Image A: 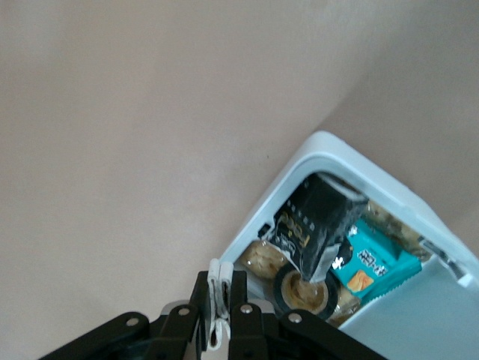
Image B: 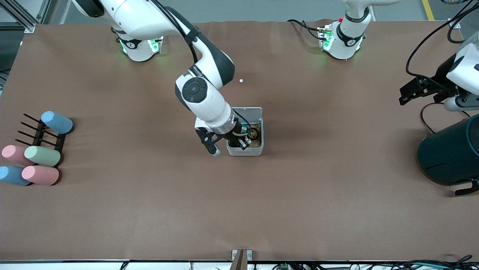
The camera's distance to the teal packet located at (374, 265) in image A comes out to 22 cm.
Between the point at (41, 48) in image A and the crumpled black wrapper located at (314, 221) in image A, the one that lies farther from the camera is the point at (41, 48) in image A.
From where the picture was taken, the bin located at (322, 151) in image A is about 19 cm away.
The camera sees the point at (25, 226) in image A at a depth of 47 cm.
